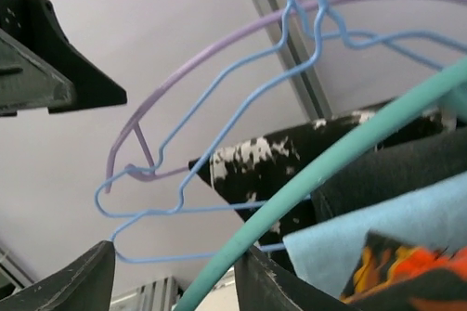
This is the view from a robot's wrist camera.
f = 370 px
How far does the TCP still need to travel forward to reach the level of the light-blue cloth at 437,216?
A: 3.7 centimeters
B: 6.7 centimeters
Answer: B
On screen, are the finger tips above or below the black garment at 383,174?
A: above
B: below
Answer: B
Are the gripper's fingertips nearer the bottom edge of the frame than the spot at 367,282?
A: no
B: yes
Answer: A
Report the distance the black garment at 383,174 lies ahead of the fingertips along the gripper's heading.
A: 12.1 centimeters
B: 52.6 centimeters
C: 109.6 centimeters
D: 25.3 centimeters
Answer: A
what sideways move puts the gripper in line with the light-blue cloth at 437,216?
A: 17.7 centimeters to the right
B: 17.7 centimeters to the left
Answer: A
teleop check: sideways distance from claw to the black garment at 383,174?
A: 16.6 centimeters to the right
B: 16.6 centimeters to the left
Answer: A
